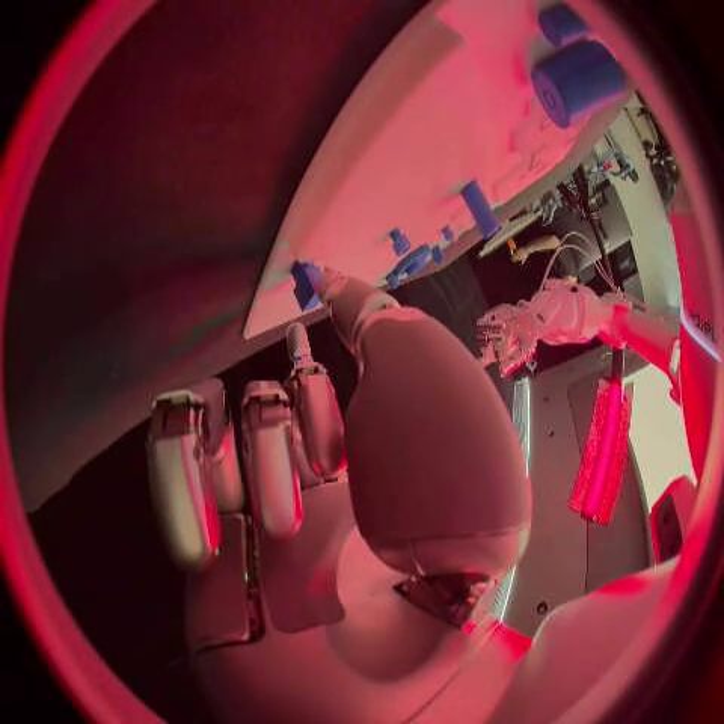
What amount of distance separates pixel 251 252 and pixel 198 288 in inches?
1.41

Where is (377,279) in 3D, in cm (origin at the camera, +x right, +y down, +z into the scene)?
(3.2, -9.5, 28.7)

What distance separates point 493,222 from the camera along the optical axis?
0.118m

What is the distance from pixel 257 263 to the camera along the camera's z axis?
114 mm

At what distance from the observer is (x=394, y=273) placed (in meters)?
0.296

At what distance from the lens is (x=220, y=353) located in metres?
0.190

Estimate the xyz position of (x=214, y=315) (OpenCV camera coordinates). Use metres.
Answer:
(-0.105, -0.027, 0.130)

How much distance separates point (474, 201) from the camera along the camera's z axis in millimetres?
122

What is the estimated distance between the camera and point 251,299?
0.478 feet

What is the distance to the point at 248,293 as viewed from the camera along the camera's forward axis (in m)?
0.136

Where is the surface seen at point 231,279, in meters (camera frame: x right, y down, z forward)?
(-0.078, -0.041, 0.111)

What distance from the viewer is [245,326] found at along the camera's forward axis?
6.85 inches

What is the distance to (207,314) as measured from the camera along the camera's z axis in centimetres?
12.1
